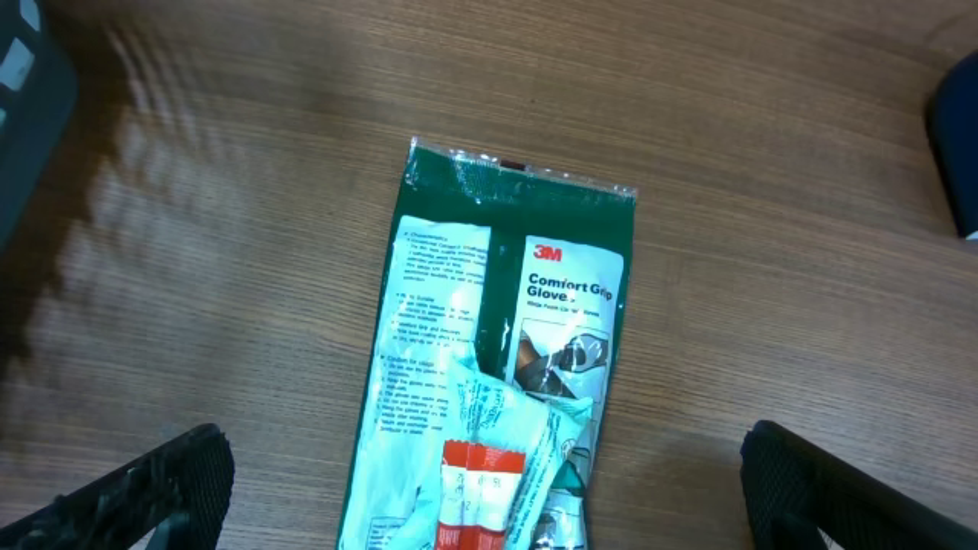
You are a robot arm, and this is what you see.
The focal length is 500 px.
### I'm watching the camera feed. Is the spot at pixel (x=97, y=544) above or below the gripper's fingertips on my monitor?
below

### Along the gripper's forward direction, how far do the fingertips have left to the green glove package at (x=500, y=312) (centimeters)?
16.1 centimeters

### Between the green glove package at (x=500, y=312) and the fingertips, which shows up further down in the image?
the fingertips

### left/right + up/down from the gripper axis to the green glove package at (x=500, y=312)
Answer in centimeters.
right: 0.5 centimeters and down: 6.3 centimeters

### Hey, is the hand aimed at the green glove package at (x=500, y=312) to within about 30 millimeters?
no

